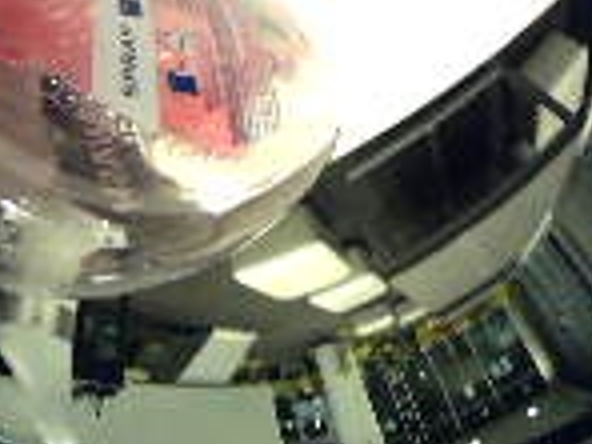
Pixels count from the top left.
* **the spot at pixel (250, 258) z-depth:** 5 feet
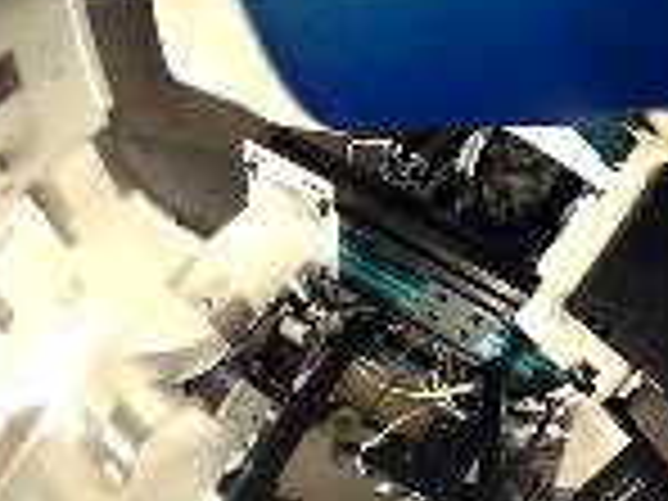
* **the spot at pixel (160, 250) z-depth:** 11 feet
